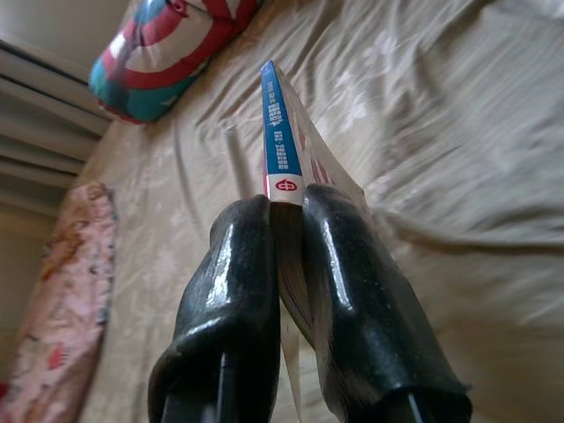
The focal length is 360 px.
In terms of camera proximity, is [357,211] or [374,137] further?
[374,137]

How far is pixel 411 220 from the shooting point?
309mm

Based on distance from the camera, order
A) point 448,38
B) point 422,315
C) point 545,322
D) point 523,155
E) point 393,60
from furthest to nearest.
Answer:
point 393,60 > point 448,38 > point 523,155 > point 545,322 > point 422,315

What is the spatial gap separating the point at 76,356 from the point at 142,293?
0.21 m

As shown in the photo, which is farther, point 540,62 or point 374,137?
point 374,137

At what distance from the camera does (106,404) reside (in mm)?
640

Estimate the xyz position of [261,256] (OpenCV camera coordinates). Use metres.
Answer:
(-0.003, 0.009, 0.065)

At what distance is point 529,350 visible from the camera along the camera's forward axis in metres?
0.22

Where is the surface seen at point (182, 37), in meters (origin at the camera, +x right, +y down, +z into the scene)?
(-0.208, -0.370, 0.758)

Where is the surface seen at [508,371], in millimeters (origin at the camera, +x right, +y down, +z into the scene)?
(148, 105, 224)

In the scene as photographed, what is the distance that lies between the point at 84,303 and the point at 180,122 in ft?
1.63

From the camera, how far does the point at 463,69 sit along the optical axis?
339 mm

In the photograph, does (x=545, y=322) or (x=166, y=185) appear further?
(x=166, y=185)

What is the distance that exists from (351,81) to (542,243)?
0.30 meters

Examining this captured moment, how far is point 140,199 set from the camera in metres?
0.88

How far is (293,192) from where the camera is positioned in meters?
0.10

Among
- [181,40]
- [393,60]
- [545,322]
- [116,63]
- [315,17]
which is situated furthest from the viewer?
[116,63]

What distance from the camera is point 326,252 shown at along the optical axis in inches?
2.67

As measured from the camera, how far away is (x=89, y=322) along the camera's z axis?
2.570 ft

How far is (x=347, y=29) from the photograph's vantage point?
0.49m

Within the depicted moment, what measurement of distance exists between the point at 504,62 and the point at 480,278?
0.19 m

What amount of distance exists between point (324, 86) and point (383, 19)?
10.9 centimetres

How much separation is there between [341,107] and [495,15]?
182 mm
